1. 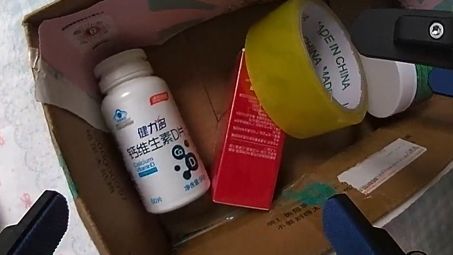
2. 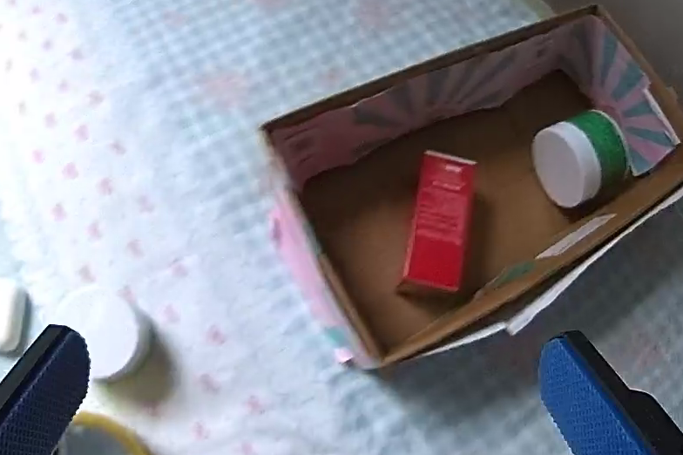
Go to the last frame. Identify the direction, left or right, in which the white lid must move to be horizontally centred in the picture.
right
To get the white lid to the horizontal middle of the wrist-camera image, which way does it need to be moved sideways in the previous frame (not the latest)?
left
